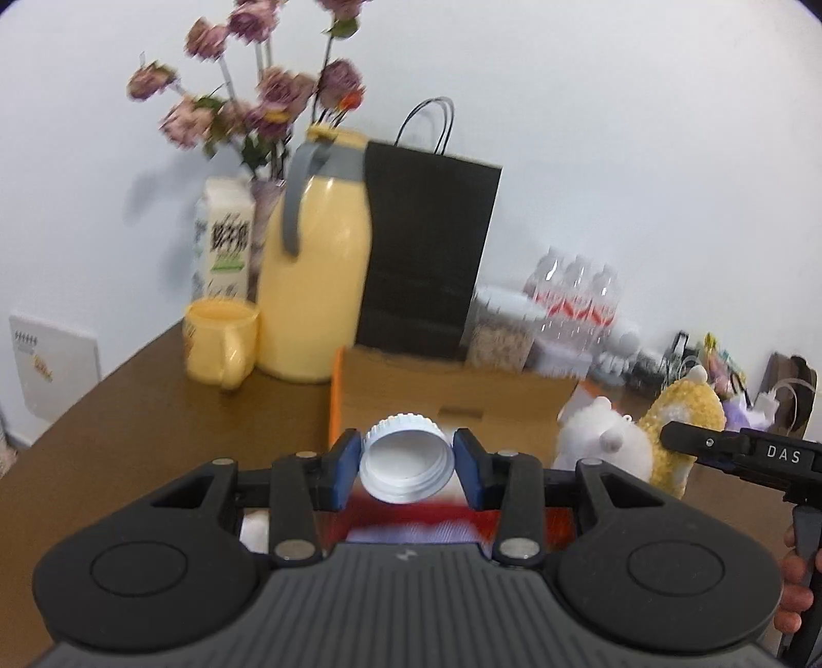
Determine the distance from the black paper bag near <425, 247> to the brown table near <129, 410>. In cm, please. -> 46cm
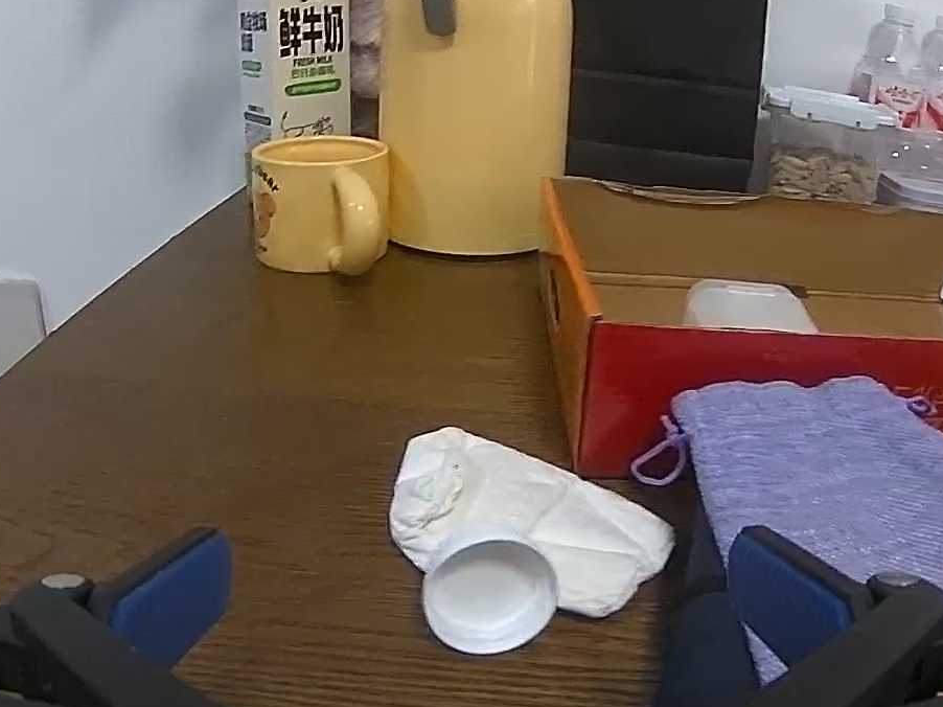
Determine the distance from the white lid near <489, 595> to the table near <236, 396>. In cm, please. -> 19cm
